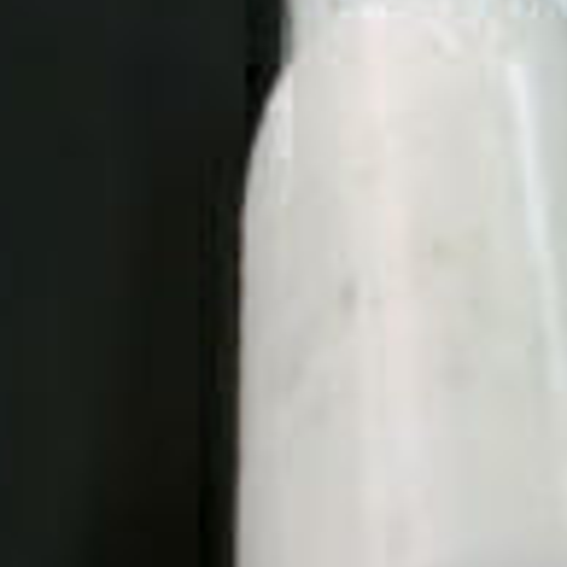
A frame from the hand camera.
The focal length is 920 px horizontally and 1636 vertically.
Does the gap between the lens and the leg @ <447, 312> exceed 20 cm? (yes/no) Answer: No.
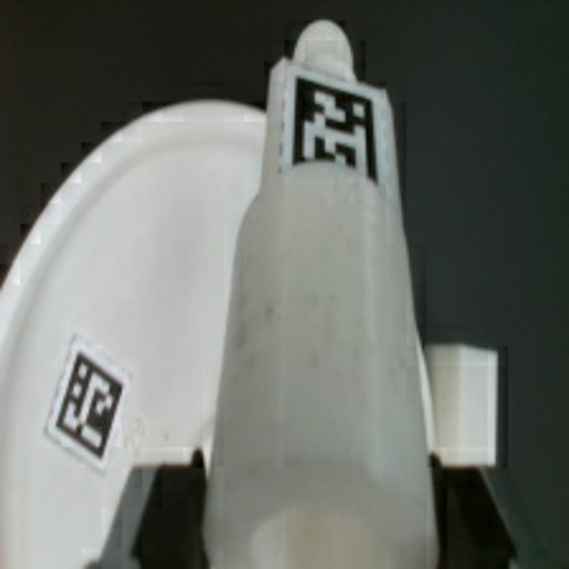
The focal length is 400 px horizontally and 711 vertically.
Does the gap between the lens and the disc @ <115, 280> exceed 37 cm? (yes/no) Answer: No.
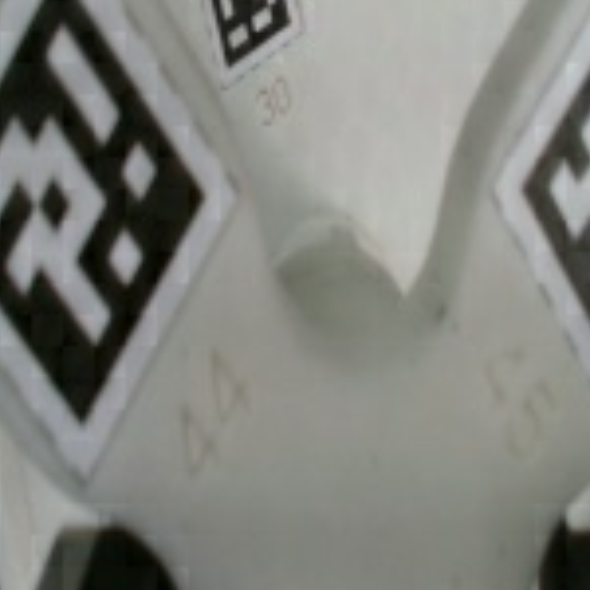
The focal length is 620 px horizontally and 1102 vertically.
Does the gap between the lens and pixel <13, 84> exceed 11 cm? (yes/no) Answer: No.
